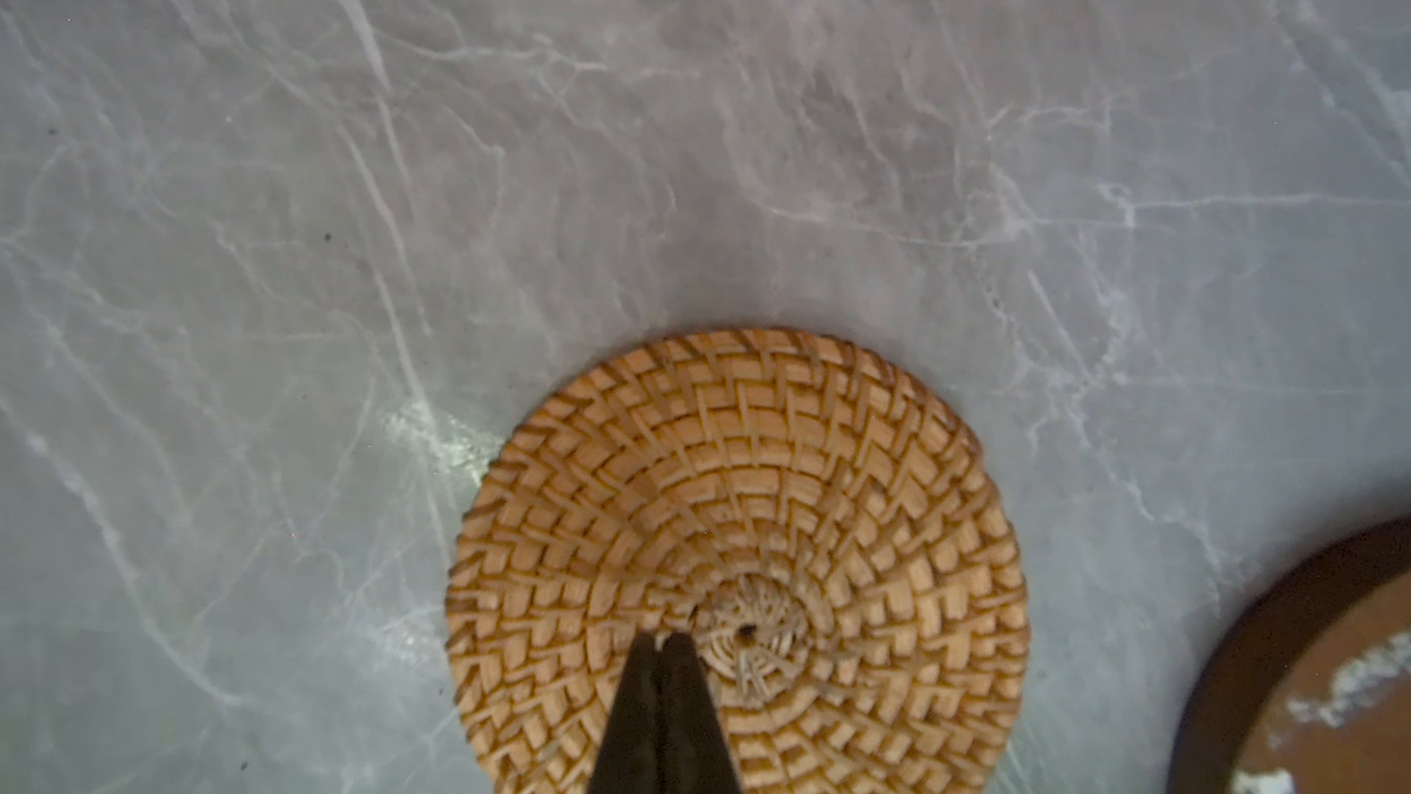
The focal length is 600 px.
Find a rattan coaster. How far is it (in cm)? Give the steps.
Location: (740, 506)
Opposite edges: (449, 573), (1029, 619)
Apparent span = sqrt((1029 - 449)**2 + (619 - 573)**2) = 582 px
True span ~ 10.6 cm
Depth = focal length * true span / apparent span = 600 * 10.6 / 582 = 10.9 cm
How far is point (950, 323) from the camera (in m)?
0.111
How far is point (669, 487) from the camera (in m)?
0.109
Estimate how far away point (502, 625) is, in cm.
11.0
